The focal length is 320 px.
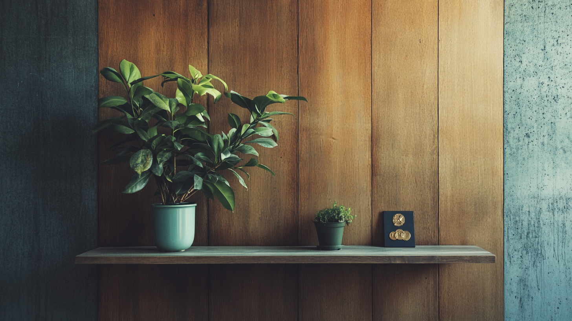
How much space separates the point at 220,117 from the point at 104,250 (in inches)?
31.2

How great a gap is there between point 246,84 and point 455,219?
4.03ft

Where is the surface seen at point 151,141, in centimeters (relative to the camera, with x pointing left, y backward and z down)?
(54, -128, -7)

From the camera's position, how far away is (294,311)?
1.57m

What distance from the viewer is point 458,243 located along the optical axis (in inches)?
62.3

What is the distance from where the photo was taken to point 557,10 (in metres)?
1.60

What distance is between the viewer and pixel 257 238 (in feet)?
5.18

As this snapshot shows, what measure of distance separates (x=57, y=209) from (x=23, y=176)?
218mm

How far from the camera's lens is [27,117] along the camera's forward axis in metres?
1.20

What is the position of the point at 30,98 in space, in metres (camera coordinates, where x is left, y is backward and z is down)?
(0.96, -1.21, -0.23)

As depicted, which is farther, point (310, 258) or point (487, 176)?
point (487, 176)

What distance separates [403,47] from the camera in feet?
5.26

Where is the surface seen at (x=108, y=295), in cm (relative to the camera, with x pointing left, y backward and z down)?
(85, -154, 65)

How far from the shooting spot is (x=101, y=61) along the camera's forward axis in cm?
159

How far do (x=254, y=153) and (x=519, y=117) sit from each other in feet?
4.33

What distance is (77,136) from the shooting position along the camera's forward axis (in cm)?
146

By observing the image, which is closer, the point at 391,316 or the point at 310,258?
the point at 310,258

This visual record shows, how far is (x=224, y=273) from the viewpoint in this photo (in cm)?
157

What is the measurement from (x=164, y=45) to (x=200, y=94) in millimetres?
439

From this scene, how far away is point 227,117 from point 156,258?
72 centimetres
